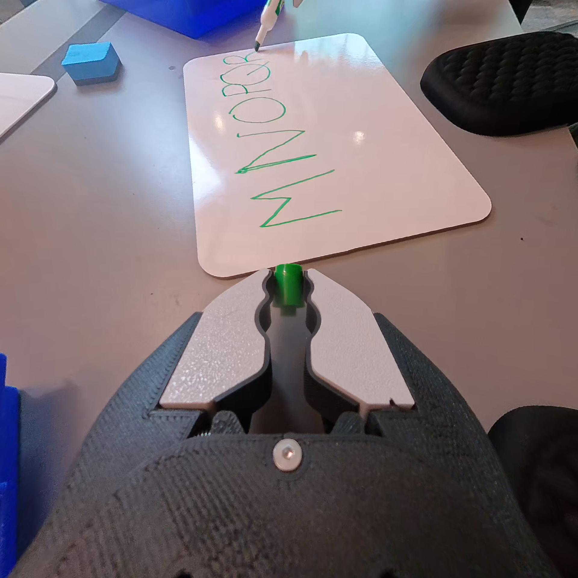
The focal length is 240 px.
(1) Pick the farther one: the spot at pixel (x=29, y=29) or the spot at pixel (x=164, y=413). Tell me briefly.
Solution: Probably the spot at pixel (x=29, y=29).
(2) the camera and the spot at pixel (x=221, y=147) more than 50 centimetres apart? Reply YES or NO.
Solution: NO
(3) Which of these two is further from the camera: the spot at pixel (x=156, y=401), the spot at pixel (x=308, y=160)? Tell me briefly.
Solution: The spot at pixel (x=308, y=160) is further away.
(4) What is the distance between the spot at pixel (x=7, y=225) and the spot at pixel (x=156, y=401), measured point to point? Roughly is fine. Tell me briefly.
Solution: 26 centimetres
(5) how far away is the spot at pixel (x=63, y=271) from the camera in this shot
Roughly is fine. Tell me briefly.
Solution: Around 18 centimetres.
(6) In three-dimensional space, how far apart are the spot at pixel (x=221, y=147) and the spot at pixel (x=29, y=29)? Roughly is fine. Tell me briefly.
Solution: Roughly 44 centimetres in a straight line.
